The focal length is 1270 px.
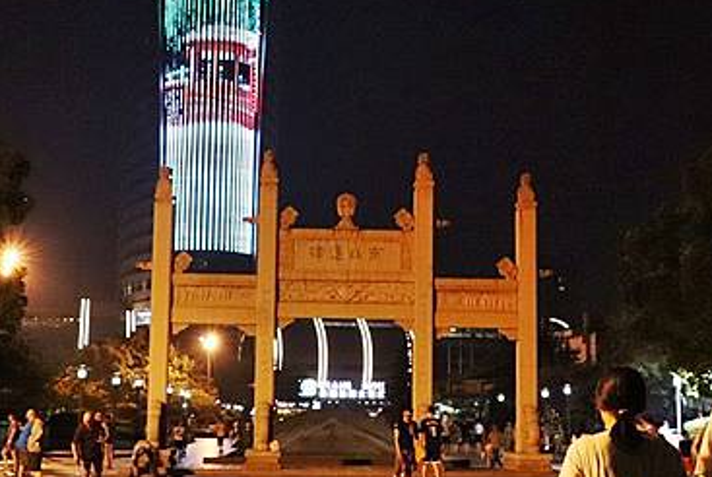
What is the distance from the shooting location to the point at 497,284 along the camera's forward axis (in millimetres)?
29788

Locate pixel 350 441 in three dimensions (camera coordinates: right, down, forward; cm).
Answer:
(-15, 508, 3215)

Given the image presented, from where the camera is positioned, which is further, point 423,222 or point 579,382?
point 579,382

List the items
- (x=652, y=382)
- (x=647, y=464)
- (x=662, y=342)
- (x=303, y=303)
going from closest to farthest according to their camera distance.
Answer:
(x=647, y=464)
(x=303, y=303)
(x=662, y=342)
(x=652, y=382)

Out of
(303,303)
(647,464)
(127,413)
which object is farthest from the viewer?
(127,413)

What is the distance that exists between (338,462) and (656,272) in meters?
11.2

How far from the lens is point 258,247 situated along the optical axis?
2947cm

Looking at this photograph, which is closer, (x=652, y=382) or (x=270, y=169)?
(x=270, y=169)

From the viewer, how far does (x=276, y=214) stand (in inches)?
1161

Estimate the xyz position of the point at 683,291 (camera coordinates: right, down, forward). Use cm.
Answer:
(862, 140, 3344)

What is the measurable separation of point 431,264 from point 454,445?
18.3 m

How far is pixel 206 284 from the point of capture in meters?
29.6

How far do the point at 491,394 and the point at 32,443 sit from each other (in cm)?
4219

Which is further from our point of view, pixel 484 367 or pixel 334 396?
pixel 484 367

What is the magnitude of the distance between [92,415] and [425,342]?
11.0m

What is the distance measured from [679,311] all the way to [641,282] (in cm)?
164

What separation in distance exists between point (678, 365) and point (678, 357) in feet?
0.69

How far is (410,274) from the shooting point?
2944 cm

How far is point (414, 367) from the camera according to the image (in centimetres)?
2883

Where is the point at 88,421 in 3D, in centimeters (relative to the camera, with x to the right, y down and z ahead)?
(-415, 284, 1986)

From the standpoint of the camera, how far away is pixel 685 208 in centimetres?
3422

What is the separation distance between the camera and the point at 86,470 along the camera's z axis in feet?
67.0

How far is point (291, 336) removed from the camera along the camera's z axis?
2305 inches
